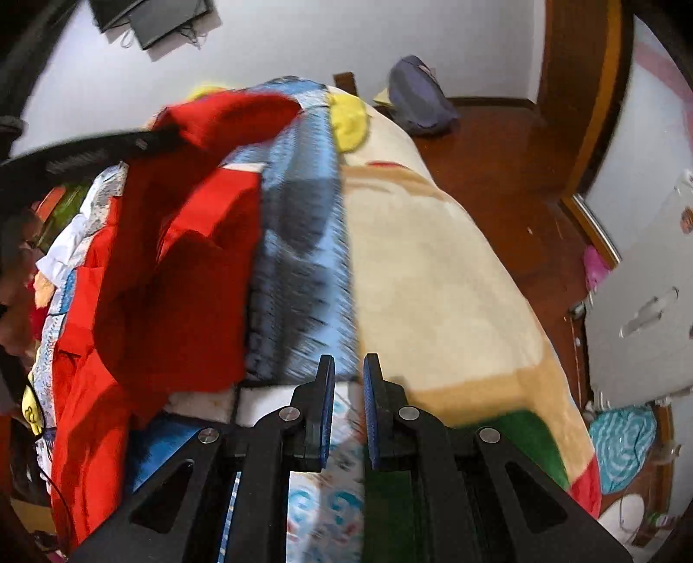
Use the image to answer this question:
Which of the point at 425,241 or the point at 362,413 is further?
the point at 425,241

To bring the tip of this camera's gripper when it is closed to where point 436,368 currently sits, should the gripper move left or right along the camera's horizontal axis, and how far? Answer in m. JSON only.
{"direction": "right", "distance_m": 0.055}

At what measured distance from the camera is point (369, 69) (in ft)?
3.586

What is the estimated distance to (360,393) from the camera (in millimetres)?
151

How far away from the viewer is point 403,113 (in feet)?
3.729

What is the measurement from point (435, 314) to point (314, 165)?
0.215m

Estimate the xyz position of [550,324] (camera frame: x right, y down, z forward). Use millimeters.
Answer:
(637, 102, 661)

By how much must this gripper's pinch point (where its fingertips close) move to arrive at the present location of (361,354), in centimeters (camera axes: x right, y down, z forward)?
(0.7, 0.2, 3.4)

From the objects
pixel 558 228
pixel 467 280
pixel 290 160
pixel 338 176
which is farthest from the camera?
pixel 558 228

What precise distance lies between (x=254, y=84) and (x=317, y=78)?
34.2 cm

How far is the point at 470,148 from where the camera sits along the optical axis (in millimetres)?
1100

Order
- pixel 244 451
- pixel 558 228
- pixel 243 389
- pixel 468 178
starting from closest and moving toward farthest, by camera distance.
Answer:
1. pixel 244 451
2. pixel 243 389
3. pixel 558 228
4. pixel 468 178

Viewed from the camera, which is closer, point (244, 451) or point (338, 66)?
point (244, 451)

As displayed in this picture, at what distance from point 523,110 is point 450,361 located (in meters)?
2.129

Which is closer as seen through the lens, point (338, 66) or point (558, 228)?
point (558, 228)

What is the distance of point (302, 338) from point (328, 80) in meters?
1.533

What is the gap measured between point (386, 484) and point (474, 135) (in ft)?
5.130

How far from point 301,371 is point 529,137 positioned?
1749 mm

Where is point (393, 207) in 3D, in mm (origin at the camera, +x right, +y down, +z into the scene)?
(39, -75, 225)

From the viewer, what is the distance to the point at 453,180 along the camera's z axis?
1.006 metres

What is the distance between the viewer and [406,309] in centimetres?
17.8

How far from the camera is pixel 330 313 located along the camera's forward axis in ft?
0.583

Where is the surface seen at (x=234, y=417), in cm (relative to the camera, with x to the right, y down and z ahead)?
(-7.8, 8.4, 15.3)

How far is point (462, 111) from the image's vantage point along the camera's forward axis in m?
1.297

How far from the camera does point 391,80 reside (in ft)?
3.595

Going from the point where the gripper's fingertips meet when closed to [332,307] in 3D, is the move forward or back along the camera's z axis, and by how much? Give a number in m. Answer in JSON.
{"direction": "forward", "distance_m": 0.050}

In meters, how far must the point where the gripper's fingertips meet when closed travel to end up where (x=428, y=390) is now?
0.059
